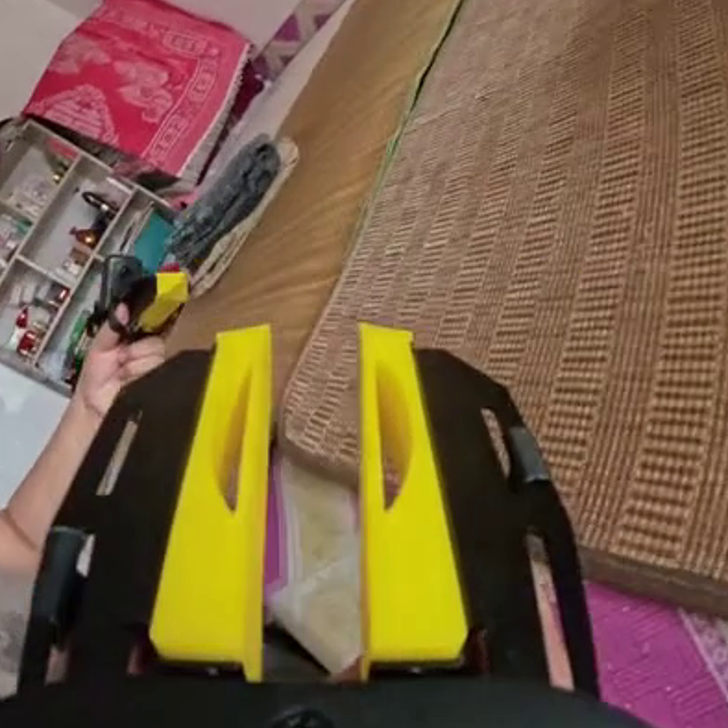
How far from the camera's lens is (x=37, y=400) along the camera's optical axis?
2724 millimetres

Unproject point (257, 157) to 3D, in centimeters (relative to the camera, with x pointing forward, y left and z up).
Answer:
(133.2, 28.1, 55.3)

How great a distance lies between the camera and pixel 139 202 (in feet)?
11.314

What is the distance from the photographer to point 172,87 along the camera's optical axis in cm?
301.2

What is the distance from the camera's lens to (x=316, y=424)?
22.03 inches

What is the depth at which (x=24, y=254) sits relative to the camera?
307.1 cm

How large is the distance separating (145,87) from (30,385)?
2027 mm

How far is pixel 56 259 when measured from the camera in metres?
3.233

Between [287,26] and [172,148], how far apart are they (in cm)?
108.1

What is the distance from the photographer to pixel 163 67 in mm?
2979

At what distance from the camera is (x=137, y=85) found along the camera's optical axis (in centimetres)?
294.4

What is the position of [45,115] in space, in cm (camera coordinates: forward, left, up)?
(279.1, 205.1, 160.2)

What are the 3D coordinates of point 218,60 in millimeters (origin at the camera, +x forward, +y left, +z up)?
(3066, 941, 2016)

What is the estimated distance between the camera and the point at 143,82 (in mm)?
2952
